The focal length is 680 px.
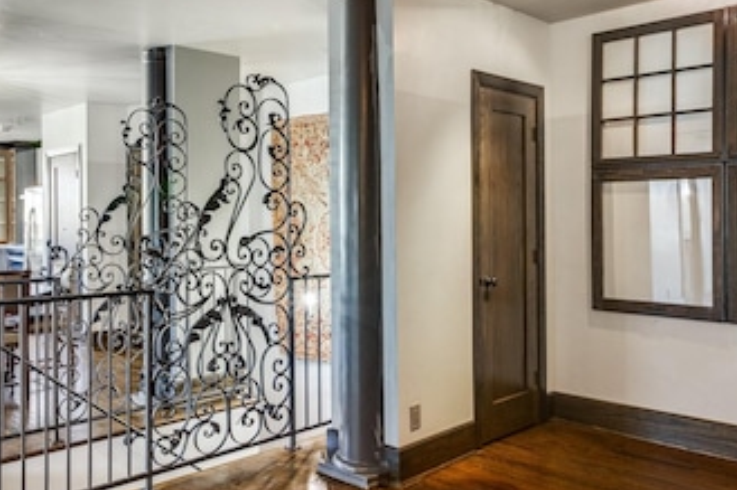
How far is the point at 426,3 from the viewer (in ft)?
12.0

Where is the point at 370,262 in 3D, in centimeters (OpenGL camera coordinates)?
(0, -9, -361)

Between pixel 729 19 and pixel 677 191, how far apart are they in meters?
1.03

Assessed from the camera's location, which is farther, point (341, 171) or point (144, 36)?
point (144, 36)

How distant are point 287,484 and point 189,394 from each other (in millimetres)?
782

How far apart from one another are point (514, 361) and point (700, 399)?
106 cm

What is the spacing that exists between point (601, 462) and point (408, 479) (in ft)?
3.79

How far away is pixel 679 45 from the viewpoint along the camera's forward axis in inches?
166

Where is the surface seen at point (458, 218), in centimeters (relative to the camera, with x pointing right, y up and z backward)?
(50, 16, -395)

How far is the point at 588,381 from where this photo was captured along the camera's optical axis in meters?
4.68

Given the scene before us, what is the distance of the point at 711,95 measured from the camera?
4.12 metres

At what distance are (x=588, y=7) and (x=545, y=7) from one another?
28 cm

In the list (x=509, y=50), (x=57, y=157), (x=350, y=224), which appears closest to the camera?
(x=350, y=224)

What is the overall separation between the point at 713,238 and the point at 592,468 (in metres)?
1.52

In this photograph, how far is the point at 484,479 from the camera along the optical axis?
146 inches

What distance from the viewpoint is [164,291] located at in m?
3.97

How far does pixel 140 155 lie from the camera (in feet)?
14.7

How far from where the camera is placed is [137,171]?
5150 mm

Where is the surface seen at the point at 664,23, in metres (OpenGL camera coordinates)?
(1.80, 1.37, -4.24)

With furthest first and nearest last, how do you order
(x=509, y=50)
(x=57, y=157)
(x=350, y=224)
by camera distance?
(x=57, y=157) > (x=509, y=50) > (x=350, y=224)

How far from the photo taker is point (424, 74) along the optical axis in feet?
12.1

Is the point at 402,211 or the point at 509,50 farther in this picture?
the point at 509,50

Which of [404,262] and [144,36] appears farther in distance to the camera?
[144,36]
